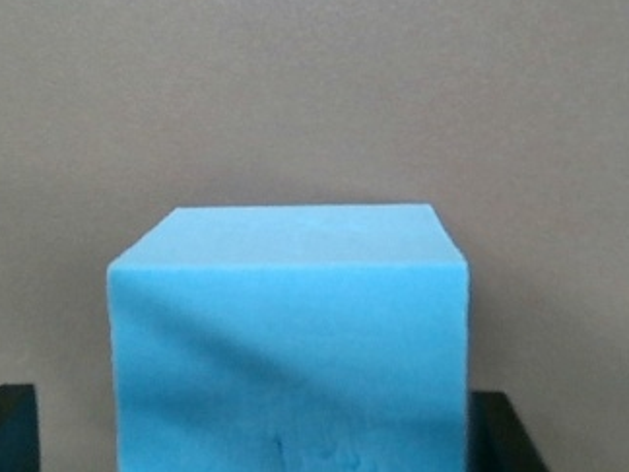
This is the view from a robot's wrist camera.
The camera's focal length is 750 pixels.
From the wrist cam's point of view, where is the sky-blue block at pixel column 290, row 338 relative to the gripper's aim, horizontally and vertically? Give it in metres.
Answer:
Right: 0.007m, then up: 0.031m.
